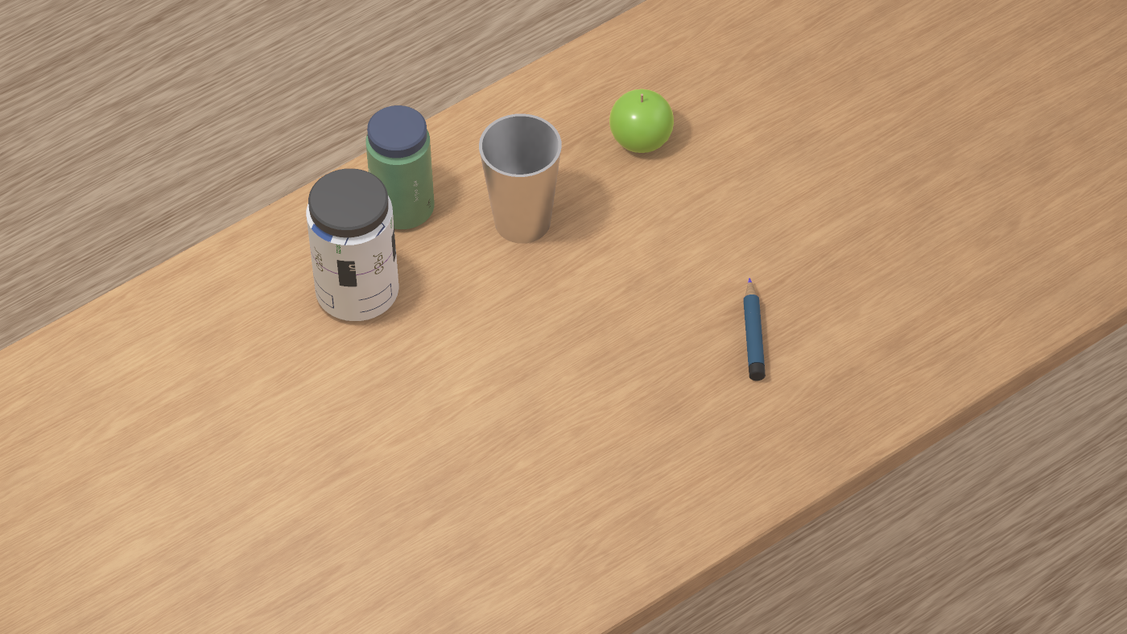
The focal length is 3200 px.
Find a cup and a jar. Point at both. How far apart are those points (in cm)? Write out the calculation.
Cup: pixel (521, 174), depth ≈ 298.4 cm
Jar: pixel (352, 244), depth ≈ 292.7 cm
Difference across the image ≈ 16.7 cm
Depth difference = 298.4 - 292.7 = 5.7 cm
Straight-line distance = sqrt(difference across the image^2 + depth difference^2) = sqrt(16.7^2 + 5.7^2) = 17.6 cm
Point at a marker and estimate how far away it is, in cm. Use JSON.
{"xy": [753, 334], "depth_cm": 299.4}
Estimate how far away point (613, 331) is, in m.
3.017
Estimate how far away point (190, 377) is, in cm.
298.9
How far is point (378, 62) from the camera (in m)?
4.120
